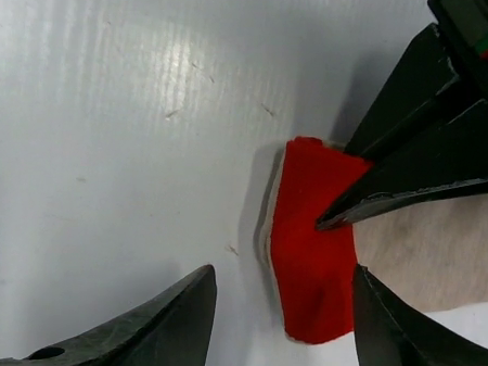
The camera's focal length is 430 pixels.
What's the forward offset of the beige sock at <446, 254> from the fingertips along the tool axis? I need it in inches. 2.1
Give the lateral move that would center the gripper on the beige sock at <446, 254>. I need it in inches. right: 3.3
